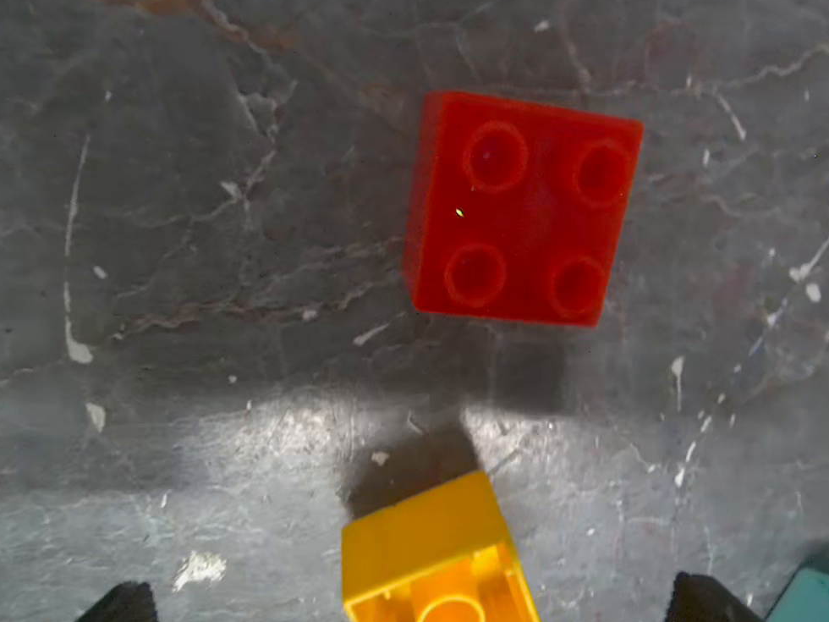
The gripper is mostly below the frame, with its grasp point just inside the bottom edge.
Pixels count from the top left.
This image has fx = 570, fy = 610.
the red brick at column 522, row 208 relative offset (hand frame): 0.6 inches right, 2.4 inches up, 0.7 inches forward.
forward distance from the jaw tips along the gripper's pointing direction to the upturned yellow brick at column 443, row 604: 0.4 inches.
